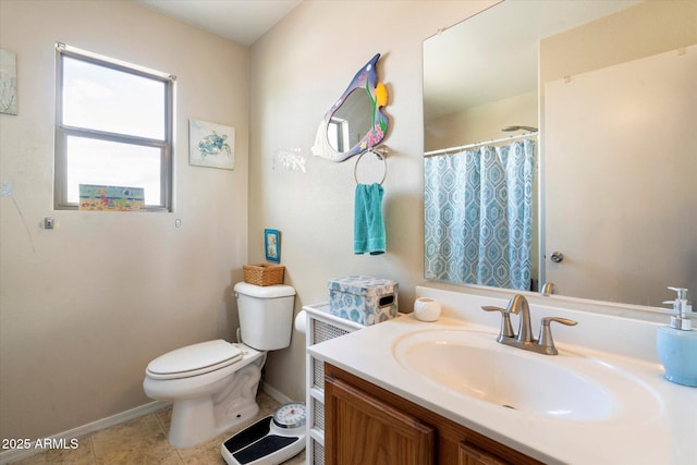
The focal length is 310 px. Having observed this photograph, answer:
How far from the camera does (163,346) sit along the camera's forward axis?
2008 millimetres

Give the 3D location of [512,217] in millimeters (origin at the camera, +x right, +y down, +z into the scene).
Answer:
(556, -52, 1054)

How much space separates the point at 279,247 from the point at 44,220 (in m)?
1.23

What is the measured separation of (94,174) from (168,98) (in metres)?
0.68

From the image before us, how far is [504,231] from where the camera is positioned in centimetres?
108

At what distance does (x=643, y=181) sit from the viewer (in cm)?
81

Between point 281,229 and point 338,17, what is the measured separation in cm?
123

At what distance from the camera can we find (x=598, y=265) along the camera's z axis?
0.89 meters

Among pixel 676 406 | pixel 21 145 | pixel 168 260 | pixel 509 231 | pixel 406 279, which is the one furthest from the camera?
pixel 168 260

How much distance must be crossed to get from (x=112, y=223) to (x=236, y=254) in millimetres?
773

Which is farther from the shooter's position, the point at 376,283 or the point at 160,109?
the point at 160,109

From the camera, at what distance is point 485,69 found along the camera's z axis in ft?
3.75

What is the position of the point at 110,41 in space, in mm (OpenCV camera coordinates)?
(-1393, -1115, 1817)

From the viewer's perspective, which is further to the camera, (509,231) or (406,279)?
(406,279)

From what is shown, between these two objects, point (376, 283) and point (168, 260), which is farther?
point (168, 260)

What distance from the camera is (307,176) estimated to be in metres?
1.82

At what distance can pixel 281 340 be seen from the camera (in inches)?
76.2

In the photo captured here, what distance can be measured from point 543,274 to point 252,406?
180 centimetres

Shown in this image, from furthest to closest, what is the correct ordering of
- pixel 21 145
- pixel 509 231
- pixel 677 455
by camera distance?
pixel 21 145 → pixel 509 231 → pixel 677 455

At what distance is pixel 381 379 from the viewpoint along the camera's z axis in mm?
717

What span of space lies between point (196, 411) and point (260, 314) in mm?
586

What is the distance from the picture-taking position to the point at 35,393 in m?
1.62

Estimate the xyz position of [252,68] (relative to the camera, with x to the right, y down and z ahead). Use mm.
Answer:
(-729, -1244, 2350)
